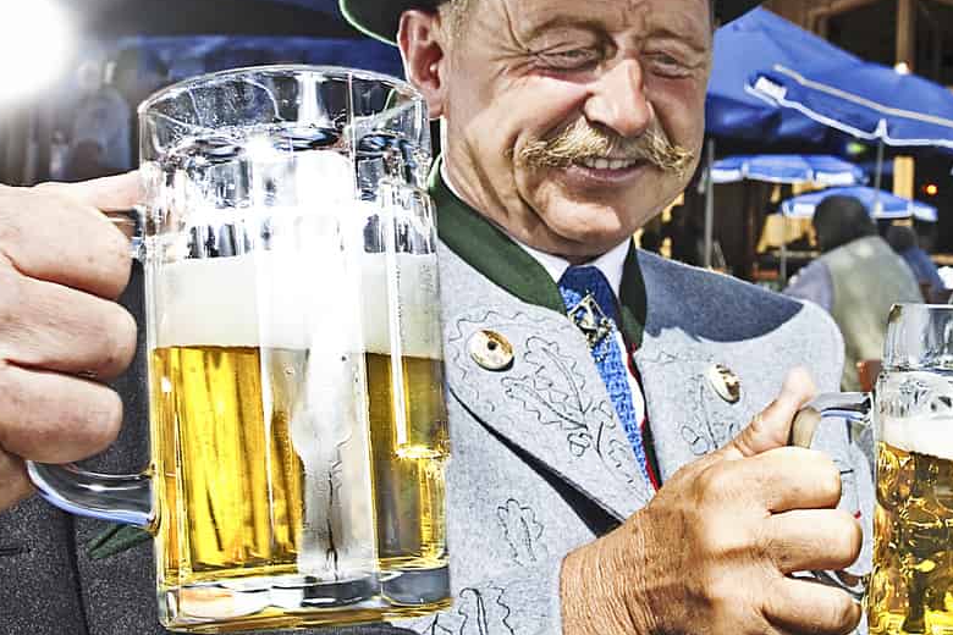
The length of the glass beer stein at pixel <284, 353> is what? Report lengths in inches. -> My estimate is 6.6 inches.
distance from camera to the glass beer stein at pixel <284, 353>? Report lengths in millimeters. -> Its depth is about 589 millimeters.
